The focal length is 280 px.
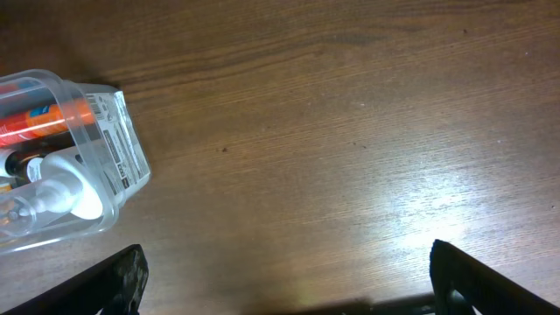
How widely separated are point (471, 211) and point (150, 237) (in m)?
0.38

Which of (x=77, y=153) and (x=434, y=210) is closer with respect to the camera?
(x=77, y=153)

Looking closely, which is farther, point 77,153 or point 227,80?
point 227,80

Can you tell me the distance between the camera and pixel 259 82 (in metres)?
0.29

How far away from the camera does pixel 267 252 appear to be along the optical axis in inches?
13.57

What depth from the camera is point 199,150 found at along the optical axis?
1.033ft

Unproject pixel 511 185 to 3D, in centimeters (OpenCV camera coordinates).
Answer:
(26.1, 3.3, 31.4)

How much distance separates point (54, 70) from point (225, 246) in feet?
0.88

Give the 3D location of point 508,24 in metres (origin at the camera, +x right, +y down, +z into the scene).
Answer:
(0.225, -0.129, 0.274)

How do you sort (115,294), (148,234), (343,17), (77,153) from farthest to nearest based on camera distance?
(148,234)
(343,17)
(77,153)
(115,294)

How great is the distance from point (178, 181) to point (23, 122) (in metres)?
0.15

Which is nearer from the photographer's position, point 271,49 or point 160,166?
point 271,49

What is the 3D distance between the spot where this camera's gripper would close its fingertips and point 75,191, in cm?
19.0

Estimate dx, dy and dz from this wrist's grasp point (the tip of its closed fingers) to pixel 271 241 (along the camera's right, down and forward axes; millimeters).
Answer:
(-7, 66, 246)

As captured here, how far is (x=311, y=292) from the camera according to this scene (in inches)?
14.08

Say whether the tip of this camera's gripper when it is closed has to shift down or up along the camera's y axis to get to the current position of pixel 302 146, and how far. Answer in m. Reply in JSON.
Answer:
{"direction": "up", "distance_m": 0.046}

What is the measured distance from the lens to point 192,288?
361mm

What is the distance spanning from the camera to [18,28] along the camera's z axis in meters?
0.29

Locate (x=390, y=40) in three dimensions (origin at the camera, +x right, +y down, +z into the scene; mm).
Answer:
(113, -115, 281)

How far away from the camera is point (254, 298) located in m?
0.36

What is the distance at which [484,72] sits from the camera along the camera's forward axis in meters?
0.28

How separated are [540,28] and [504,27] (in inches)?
1.33

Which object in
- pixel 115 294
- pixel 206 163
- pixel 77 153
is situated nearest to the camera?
pixel 115 294

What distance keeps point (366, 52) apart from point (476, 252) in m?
0.27

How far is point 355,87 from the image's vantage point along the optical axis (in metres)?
0.29

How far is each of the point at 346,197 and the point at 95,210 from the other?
0.799 feet

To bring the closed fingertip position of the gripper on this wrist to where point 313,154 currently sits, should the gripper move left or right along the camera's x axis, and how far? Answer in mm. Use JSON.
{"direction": "right", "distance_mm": 40}
